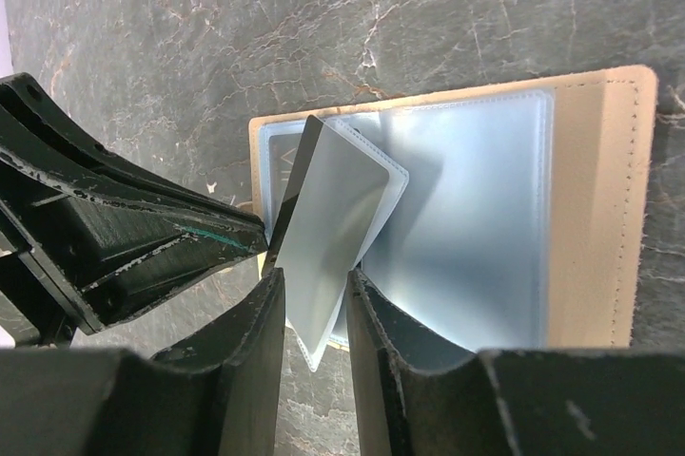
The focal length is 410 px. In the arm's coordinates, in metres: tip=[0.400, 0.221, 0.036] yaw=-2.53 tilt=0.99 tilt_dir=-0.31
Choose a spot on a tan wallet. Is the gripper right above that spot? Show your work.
Tan wallet: at (605, 99)
Where the gripper would land: (338, 268)
Gap right in the picture ≈ 0.079 m
Gap up in the picture ≈ 0.057 m
Picture right, in the arm's axes = (cos(yaw), sin(yaw)) = (cos(-2.53), sin(-2.53)) = (-0.819, -0.574)
Picture up, in the arm's axes = (-sin(yaw), cos(yaw)) = (0.574, -0.819)
Move = gap right × picture right + gap up × picture up = 0.079 × (-0.819, -0.574) + 0.057 × (0.574, -0.819) = (-0.032, -0.092) m
Goal = tip + move = (0.400, 0.221) + (-0.032, -0.092) = (0.368, 0.129) m
Distance to move = √((-0.032)² + (-0.092)²) = 0.097 m
Lined up (within 0.02 m)? 0.097 ≥ 0.02, so no
